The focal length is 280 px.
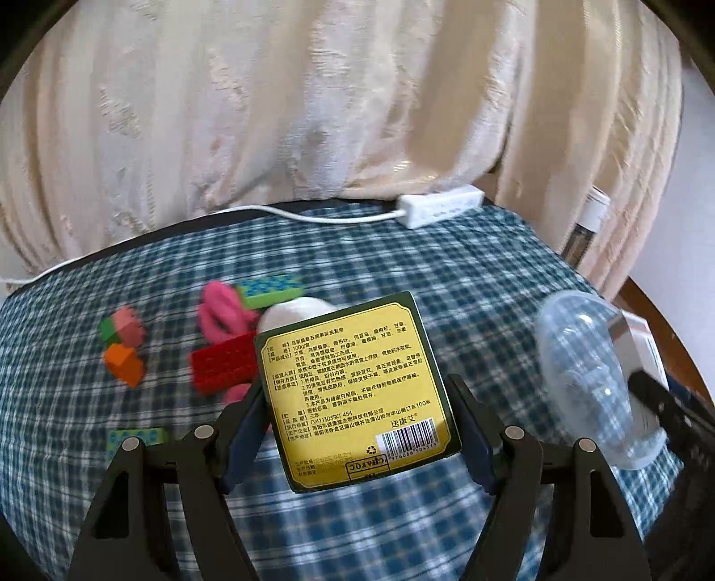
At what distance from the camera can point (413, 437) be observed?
0.086 m

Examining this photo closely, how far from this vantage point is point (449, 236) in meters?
0.385

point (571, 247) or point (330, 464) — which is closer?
point (330, 464)

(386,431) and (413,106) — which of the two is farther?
(413,106)

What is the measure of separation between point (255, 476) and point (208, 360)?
95 mm

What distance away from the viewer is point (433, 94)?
337mm

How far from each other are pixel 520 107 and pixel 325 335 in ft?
1.912

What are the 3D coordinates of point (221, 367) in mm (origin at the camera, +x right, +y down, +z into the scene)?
(-104, 48, 187)

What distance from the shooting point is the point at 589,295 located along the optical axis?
0.265 m

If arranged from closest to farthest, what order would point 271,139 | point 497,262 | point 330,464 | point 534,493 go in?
point 534,493
point 330,464
point 271,139
point 497,262

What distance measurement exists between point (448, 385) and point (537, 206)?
1.910 ft

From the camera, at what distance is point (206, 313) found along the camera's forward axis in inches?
9.16

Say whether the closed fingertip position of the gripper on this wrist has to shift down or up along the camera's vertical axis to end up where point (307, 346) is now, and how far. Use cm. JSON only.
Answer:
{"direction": "up", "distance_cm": 1.9}

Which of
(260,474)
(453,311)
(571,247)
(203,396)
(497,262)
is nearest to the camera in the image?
(260,474)

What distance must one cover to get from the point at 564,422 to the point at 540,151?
537 millimetres

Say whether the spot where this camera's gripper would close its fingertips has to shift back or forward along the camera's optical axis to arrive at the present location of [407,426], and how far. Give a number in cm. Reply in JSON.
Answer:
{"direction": "back", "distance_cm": 4.3}

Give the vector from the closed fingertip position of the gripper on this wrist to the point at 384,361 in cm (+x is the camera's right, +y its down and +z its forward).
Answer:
(1.0, -1.4, -3.4)

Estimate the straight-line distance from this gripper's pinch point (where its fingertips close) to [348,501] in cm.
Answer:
9.4

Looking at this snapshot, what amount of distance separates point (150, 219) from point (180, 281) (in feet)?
0.630

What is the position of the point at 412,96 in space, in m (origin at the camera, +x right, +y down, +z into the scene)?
(0.086, -0.334, 0.348)

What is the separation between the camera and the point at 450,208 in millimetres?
411

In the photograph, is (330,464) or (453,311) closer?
(330,464)

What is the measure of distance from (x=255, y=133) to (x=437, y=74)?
295 mm

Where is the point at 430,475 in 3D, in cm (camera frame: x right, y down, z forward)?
(4.9, 11.8, 15.9)

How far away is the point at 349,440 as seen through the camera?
0.282ft

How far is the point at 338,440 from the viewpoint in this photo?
0.282 ft

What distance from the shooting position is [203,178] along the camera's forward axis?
33.7 centimetres
